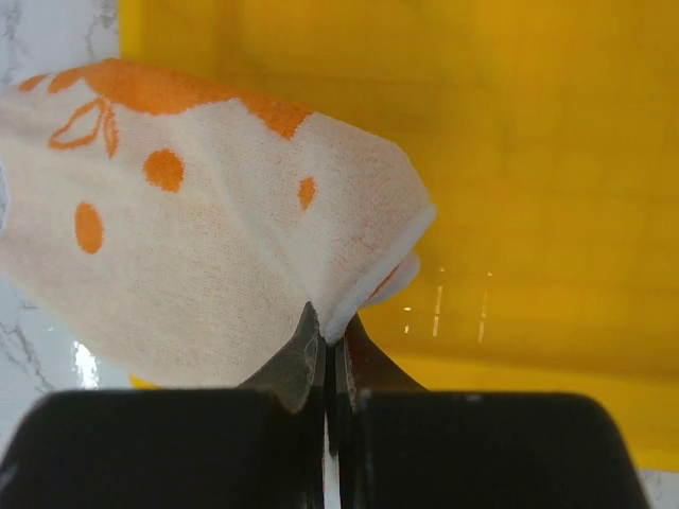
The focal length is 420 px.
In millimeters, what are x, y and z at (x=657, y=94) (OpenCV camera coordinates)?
(167, -84, 214)

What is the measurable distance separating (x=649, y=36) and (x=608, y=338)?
0.163 meters

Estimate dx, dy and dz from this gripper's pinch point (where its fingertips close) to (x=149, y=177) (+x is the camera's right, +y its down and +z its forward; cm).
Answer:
(-8.0, -5.5, 3.1)

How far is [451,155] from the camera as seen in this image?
0.231 metres

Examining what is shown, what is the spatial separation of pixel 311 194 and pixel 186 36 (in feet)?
0.436

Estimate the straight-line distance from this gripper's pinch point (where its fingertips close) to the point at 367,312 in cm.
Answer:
10.8

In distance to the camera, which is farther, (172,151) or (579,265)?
(579,265)

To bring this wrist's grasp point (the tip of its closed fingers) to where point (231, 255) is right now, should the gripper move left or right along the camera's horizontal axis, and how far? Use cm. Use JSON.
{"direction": "left", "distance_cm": 4.1}

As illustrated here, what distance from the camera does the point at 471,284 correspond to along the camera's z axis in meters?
0.243

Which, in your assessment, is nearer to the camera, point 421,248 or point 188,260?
point 188,260

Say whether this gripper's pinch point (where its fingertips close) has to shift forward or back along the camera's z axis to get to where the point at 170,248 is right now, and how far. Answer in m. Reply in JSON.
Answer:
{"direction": "forward", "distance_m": 0.032}

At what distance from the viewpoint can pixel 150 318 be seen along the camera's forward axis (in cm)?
18.9

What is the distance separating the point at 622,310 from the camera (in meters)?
0.237

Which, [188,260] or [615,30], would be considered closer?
[188,260]

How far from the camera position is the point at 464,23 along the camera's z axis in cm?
21.6

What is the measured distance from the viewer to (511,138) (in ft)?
0.740

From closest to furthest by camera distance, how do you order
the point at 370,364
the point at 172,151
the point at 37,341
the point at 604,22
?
the point at 370,364 → the point at 172,151 → the point at 604,22 → the point at 37,341

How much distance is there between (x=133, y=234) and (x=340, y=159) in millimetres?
111

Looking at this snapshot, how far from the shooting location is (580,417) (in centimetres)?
3.3

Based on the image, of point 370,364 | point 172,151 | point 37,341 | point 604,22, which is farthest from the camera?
point 37,341

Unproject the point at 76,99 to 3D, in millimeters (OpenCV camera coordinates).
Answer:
(-122, -74, 193)

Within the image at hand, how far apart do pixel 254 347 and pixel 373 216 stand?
0.271 feet

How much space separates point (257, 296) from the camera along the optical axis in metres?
0.167

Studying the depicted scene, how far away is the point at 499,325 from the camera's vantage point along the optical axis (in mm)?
246

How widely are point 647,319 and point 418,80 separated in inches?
7.45

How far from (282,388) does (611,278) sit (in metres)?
0.229

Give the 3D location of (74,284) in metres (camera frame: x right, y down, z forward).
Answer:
(-0.130, 0.014, 0.204)
